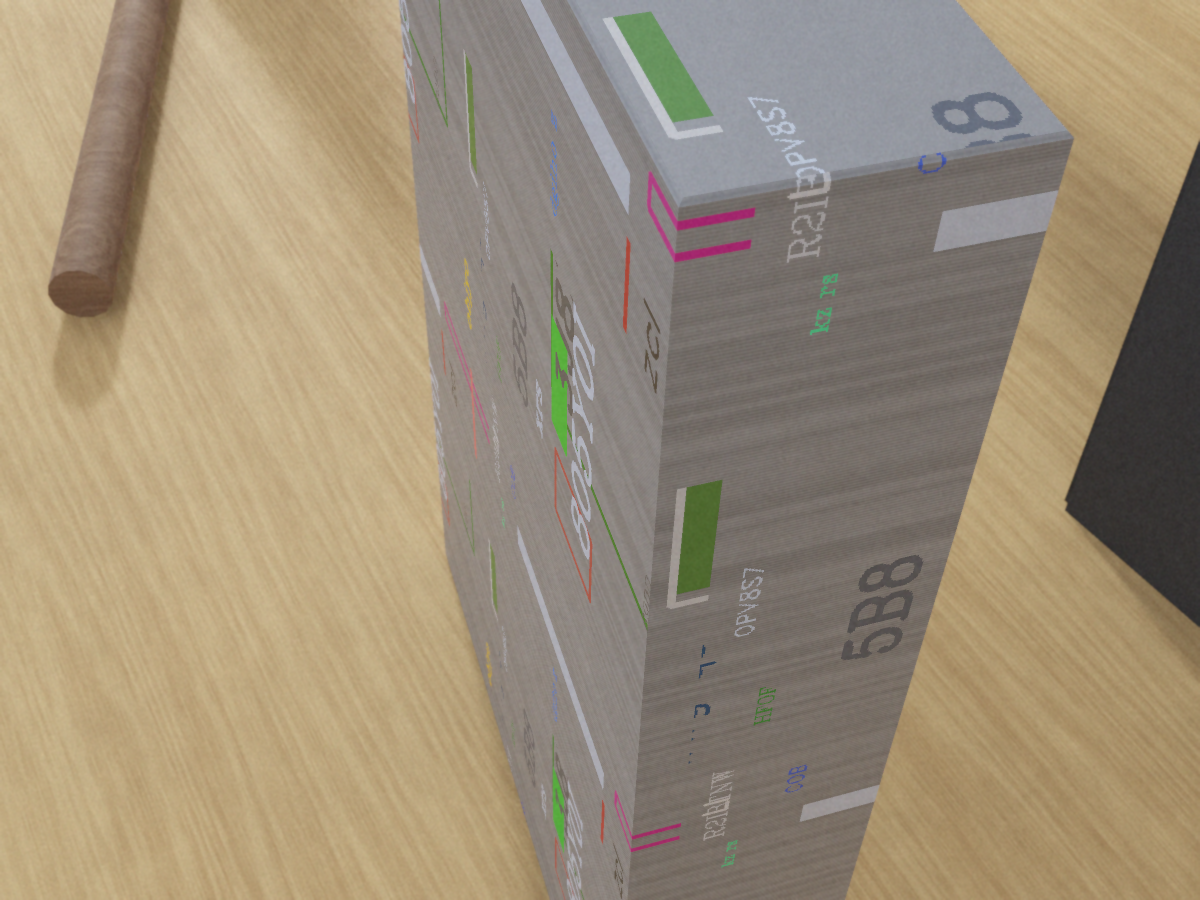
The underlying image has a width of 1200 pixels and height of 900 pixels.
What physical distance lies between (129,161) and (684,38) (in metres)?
0.498

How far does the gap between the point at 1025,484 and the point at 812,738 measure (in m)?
0.298

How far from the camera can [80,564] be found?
0.529m

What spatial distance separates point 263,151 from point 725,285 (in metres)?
0.536

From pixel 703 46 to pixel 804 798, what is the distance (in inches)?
6.48

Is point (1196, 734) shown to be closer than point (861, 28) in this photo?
No

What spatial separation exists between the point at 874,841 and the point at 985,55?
310 millimetres

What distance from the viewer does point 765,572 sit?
0.813 feet

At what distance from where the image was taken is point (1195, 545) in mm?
506

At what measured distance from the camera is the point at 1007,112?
0.654 ft

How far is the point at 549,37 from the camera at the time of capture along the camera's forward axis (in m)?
0.232

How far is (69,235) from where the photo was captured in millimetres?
612

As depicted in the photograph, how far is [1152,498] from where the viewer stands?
20.26 inches

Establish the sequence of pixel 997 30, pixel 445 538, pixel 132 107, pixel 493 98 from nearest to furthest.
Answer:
1. pixel 493 98
2. pixel 445 538
3. pixel 132 107
4. pixel 997 30

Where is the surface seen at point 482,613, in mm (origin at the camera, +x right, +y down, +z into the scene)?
(-36, 50, 465)

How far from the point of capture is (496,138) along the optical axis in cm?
29.0

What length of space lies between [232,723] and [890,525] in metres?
0.300

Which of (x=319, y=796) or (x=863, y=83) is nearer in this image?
(x=863, y=83)

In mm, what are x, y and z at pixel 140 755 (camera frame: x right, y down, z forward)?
(-144, 96, 478)

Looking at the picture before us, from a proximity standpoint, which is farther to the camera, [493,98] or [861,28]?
[493,98]

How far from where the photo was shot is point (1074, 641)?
1.693 ft

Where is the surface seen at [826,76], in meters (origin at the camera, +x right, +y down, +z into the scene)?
(0.030, -0.050, 0.204)

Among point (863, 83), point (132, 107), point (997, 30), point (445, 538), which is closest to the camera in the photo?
point (863, 83)
